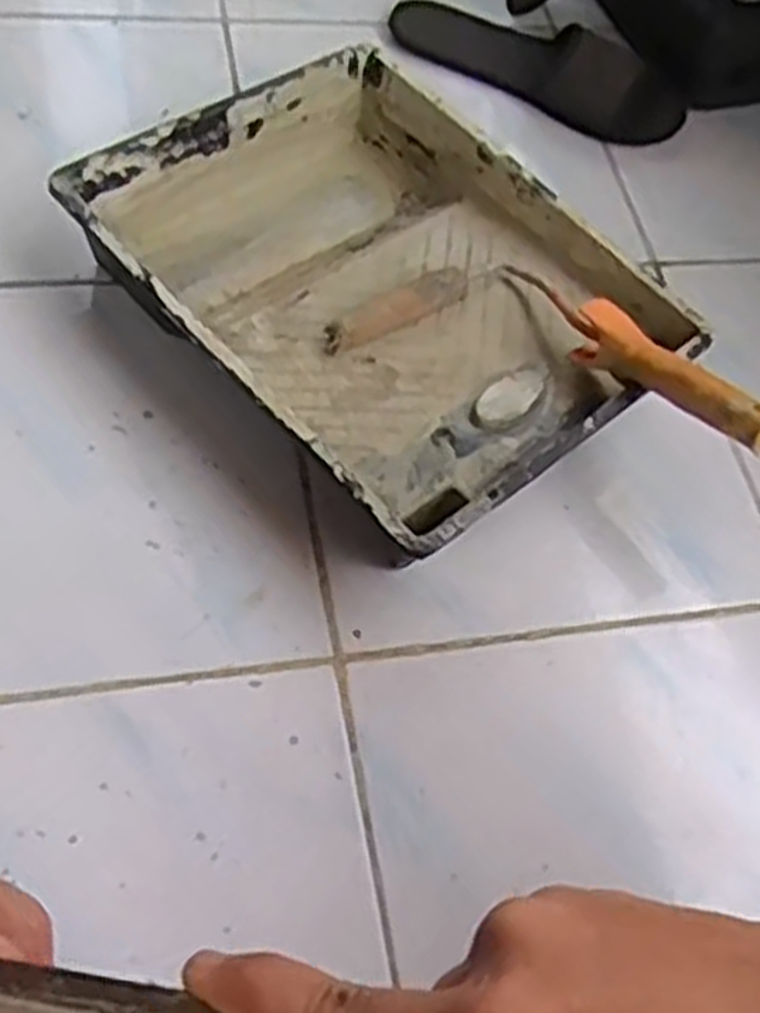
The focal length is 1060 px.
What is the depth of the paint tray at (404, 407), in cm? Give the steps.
Opposite edges: (159, 122), (539, 477)
True span ≈ 34.6 cm
Apparent span = √((539 − 159)² + (477 − 122)²) = 520 px
Distance = focal length × true span ÷ apparent span = 1060 × 34.6 ÷ 520 = 70.5 cm
